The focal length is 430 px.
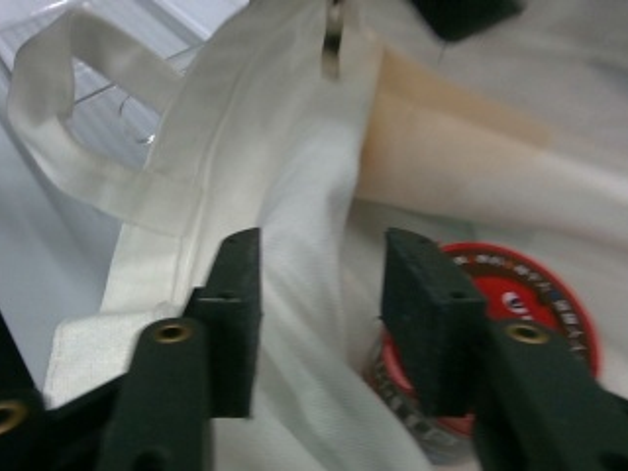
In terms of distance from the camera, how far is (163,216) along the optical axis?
200mm

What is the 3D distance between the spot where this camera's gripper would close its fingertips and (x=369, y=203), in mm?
144

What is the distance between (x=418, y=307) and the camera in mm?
81

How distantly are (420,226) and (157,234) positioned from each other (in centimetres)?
14.2

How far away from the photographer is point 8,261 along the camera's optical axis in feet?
0.747

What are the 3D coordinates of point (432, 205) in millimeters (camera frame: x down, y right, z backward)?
(-16, 63, -233)

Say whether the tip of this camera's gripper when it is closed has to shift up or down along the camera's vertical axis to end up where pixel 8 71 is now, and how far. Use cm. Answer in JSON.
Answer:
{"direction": "up", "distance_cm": 14.0}

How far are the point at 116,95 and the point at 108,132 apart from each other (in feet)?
0.134

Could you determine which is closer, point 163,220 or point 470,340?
point 470,340

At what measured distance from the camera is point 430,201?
23.1 centimetres

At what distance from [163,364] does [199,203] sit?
0.481 feet

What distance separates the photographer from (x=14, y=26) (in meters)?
0.358

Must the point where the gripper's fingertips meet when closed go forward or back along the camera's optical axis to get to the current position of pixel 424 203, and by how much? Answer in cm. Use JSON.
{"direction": "forward", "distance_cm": 12.0}

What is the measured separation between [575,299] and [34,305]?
0.243m

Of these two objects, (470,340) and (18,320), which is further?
(18,320)

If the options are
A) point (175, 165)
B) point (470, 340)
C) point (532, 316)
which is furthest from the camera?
point (175, 165)

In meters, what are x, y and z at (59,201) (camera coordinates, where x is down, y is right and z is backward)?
(-0.021, -0.157, -0.252)

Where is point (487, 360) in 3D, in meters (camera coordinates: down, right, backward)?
(0.020, 0.027, -0.069)

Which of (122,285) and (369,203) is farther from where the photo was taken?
(369,203)

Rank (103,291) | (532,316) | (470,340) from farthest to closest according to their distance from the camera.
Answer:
1. (103,291)
2. (532,316)
3. (470,340)

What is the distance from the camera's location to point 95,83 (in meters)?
0.314

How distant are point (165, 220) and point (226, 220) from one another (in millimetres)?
31

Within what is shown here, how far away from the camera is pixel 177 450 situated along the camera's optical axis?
0.152 feet

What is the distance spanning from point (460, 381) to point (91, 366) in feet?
0.526

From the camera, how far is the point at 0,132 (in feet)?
0.932

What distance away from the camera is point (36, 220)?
9.60 inches

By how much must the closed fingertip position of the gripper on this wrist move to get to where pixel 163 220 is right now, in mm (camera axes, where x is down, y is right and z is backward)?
(-16, -74, -88)
